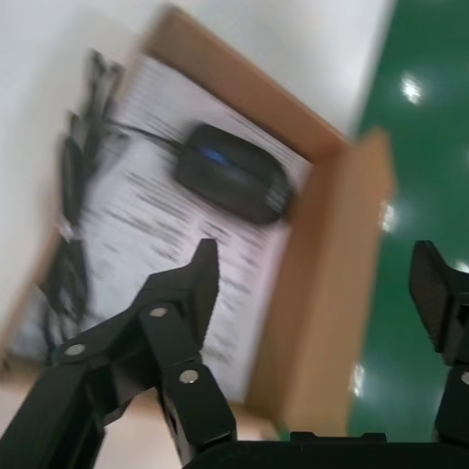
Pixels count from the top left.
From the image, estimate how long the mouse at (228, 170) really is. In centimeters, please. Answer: around 9 cm
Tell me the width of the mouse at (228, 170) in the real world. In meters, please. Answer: I'd put it at 0.05 m.
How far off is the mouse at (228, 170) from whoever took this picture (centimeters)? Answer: Its depth is about 28 cm.
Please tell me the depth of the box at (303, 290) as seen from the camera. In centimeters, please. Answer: I'd estimate 30 cm.
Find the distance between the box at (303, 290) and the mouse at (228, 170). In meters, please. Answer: roughly 0.10 m
